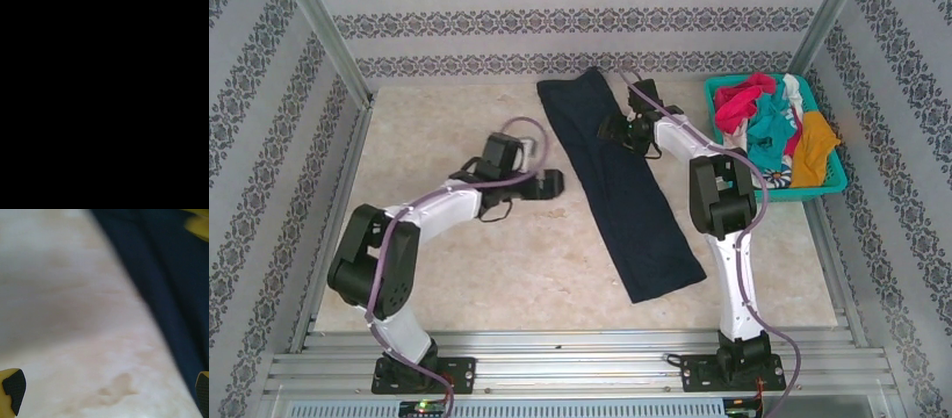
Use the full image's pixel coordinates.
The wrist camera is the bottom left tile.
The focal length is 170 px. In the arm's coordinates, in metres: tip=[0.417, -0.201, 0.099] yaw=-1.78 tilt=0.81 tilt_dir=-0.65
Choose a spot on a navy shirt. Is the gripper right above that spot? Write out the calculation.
Navy shirt: at (182, 297)
Going straight down, the gripper lands at: (75, 370)
Error right in the image ≈ 0.138 m
Error up in the image ≈ 0.094 m
Image right, in the arm's axes = (cos(yaw), sin(yaw)) = (cos(-1.78), sin(-1.78)) = (-0.208, -0.978)
Image up, in the arm's axes = (-sin(yaw), cos(yaw)) = (0.978, -0.208)
Move = error right × image right + error up × image up = 0.138 × (-0.208, -0.978) + 0.094 × (0.978, -0.208) = (0.063, -0.155) m
Target = tip + move = (0.417, -0.201) + (0.063, -0.155) = (0.480, -0.356) m
Length of the move = √(0.063² + (-0.155)²) = 0.167 m
Lined up (within 0.02 m)? 0.167 ≥ 0.02, so no
